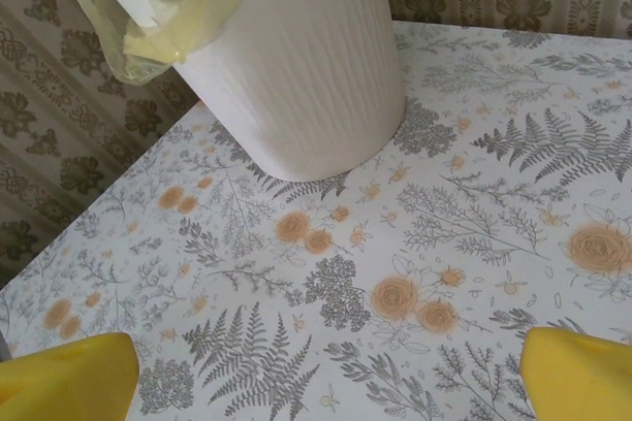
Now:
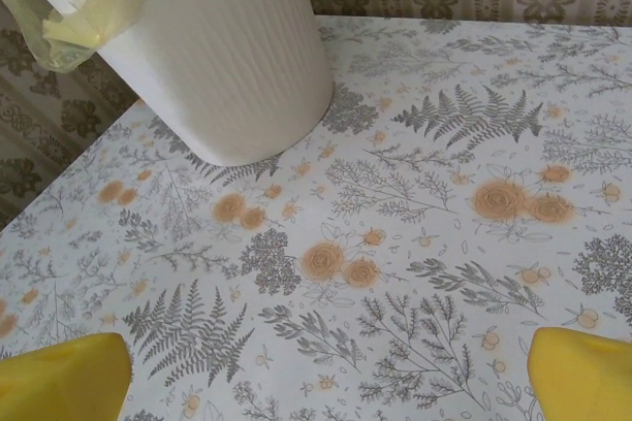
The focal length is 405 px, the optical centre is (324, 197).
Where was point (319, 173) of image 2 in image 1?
[390, 198]
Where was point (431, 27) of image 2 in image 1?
[515, 39]
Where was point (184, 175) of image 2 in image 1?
[245, 187]
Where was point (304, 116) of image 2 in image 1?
[375, 134]
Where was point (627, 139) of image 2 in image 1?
out of view
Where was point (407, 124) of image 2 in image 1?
[489, 150]
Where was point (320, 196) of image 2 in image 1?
[391, 224]
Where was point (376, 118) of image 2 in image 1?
[453, 140]
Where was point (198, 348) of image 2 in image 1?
[260, 378]
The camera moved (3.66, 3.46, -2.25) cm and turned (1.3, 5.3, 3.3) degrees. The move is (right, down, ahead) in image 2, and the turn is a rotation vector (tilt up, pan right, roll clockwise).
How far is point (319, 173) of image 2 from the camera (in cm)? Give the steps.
Same point in image 1: (390, 198)
Lens distortion: small
Corrected for the turn = (390, 198) rotated by (-1.3, -5.3, -3.3) degrees = (352, 204)
Disparity in x = 352 - 319 = 33 px
Pixels from centre = 352 - 324 = 28 px
Depth = (focal length * move right - pixels from centre * move ahead) / disparity = (405 * 3.66 - 28 * (-2.25)) / 33 = (1482.3 - (-63)) / 33 = 1545.3 / 33 = 46.8 cm
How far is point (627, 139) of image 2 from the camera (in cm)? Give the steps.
Same point in image 1: out of view, so can't triangulate
Depth ~ 36.1 cm
